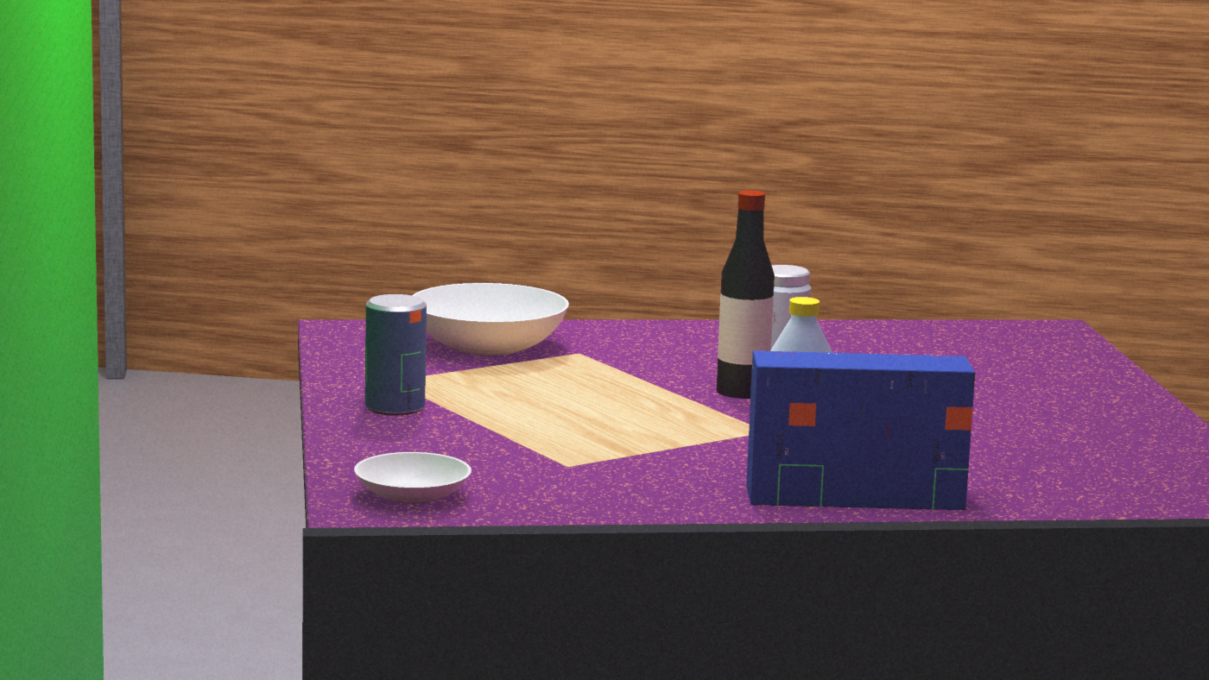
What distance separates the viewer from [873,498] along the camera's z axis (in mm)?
2574

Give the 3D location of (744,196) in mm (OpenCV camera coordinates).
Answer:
(156, -160, 2902)

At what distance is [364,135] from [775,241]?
0.959 metres

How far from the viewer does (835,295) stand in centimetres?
583.0

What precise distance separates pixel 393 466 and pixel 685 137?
128.24 inches

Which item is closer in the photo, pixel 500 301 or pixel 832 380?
pixel 832 380

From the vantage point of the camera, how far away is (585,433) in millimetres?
2791

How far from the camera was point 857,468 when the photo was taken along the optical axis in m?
2.566

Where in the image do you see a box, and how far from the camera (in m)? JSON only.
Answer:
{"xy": [859, 430], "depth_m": 2.556}

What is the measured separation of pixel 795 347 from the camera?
2634 mm

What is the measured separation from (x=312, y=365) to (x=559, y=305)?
319mm

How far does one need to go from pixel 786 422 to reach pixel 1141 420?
55.1 centimetres

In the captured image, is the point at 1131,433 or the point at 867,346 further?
the point at 867,346

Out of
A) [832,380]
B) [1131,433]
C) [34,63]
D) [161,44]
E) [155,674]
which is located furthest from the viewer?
[161,44]

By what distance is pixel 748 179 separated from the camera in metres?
5.791

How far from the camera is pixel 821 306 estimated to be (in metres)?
5.841

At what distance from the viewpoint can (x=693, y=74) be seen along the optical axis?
226.39 inches

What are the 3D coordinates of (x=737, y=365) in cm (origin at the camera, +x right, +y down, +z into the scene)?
(15.0, 2.9, 293.5)
